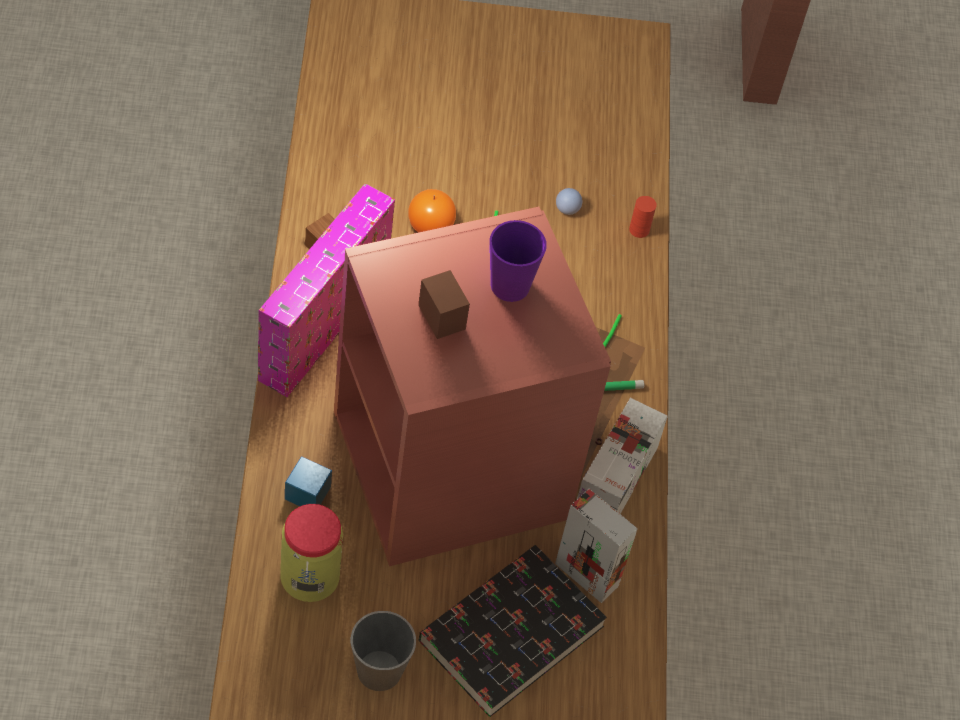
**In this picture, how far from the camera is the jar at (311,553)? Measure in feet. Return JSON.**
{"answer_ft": 9.1}

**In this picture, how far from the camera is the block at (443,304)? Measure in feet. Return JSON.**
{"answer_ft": 8.7}

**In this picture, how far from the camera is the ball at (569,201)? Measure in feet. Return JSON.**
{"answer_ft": 10.8}

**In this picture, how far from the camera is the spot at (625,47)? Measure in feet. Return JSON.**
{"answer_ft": 11.6}

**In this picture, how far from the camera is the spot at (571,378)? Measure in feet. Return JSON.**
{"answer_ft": 8.8}

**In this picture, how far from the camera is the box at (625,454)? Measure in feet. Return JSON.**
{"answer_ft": 9.8}

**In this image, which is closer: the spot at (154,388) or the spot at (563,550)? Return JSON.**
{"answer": "spot at (563,550)"}

